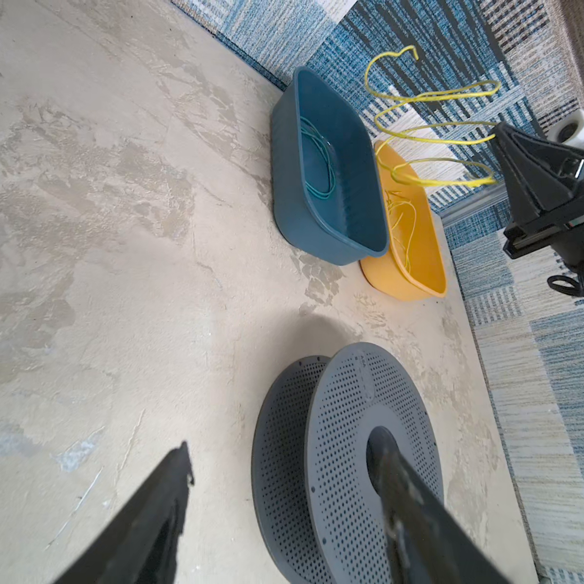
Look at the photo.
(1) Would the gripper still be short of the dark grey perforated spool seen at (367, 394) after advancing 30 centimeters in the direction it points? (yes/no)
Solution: no
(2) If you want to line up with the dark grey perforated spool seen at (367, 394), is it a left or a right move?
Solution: right
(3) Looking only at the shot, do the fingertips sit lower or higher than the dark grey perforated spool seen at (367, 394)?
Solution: lower
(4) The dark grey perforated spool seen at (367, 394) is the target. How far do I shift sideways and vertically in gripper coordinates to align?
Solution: 7.8 centimeters to the right, then 13.4 centimeters down
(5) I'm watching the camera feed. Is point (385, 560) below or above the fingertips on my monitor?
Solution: below
